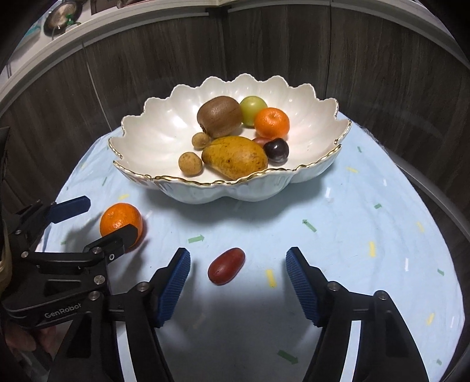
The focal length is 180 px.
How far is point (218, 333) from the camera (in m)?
0.105
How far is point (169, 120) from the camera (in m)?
0.260
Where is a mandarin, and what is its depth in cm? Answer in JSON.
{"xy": [117, 219], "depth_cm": 13.6}
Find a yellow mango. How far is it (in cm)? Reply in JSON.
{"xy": [235, 157], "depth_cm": 16.5}
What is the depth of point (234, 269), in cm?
12.9
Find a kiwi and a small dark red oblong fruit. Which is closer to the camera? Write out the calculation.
Kiwi: pixel (219, 117), depth ≈ 21.1 cm
Small dark red oblong fruit: pixel (226, 266), depth ≈ 12.7 cm
Depths: 12.7 < 21.1
Closer: small dark red oblong fruit
